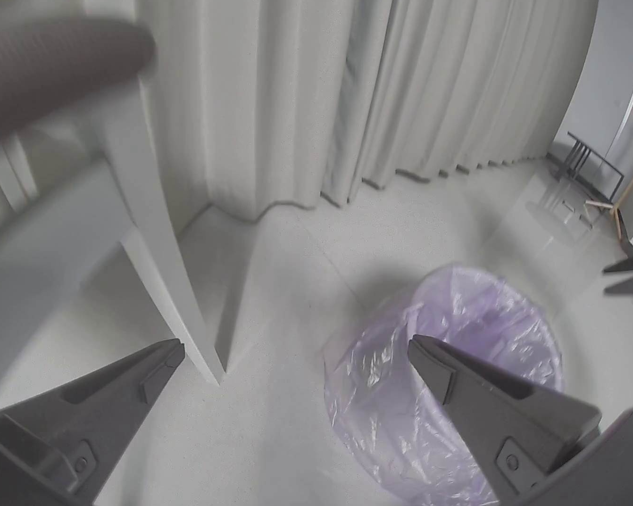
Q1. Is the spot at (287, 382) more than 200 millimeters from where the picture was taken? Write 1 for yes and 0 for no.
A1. 1

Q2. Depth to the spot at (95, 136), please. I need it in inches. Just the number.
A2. 2.3

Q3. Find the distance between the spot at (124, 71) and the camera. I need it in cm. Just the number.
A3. 4.8

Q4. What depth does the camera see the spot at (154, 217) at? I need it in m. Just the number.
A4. 0.112

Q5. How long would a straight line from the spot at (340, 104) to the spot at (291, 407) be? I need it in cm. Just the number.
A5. 63.0

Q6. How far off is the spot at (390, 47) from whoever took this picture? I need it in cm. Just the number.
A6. 41.9

